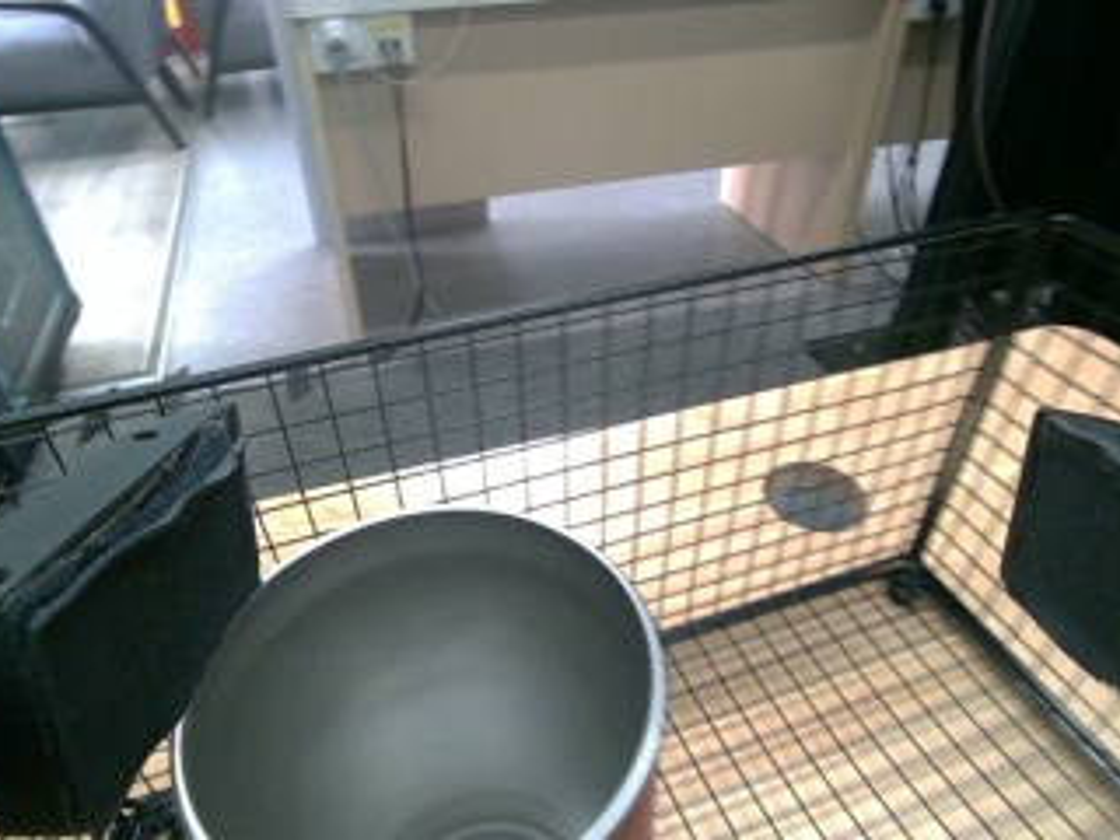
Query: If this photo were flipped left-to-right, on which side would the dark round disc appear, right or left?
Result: Left.
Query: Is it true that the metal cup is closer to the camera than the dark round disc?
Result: Yes.
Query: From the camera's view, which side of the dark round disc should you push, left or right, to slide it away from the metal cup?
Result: Left.
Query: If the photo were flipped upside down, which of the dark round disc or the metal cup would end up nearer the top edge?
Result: The metal cup.
